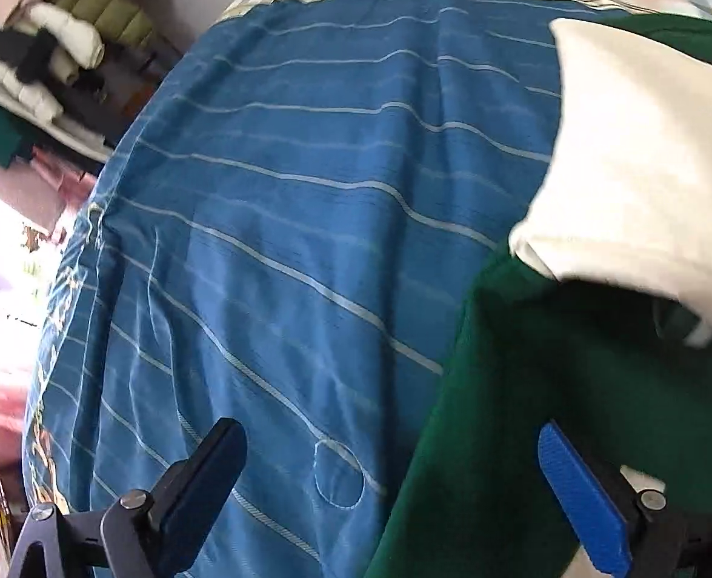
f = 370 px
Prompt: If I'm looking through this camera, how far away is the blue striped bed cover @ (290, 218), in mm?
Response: 236 millimeters

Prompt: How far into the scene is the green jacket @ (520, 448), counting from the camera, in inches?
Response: 5.2 inches

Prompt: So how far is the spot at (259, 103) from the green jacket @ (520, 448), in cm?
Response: 33.9 centimeters

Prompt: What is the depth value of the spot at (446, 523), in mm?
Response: 127 millimeters

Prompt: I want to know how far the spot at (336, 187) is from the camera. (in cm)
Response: 22.6 centimeters

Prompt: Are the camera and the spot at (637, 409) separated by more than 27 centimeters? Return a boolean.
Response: false

